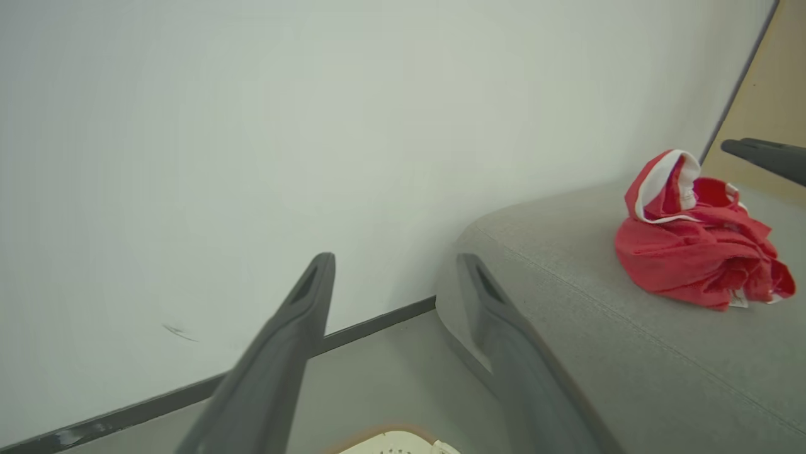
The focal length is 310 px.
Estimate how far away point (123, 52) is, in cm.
30.5
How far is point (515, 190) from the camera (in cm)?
76.5
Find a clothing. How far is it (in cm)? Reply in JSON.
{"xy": [686, 258], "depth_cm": 32.4}
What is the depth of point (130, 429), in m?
0.478
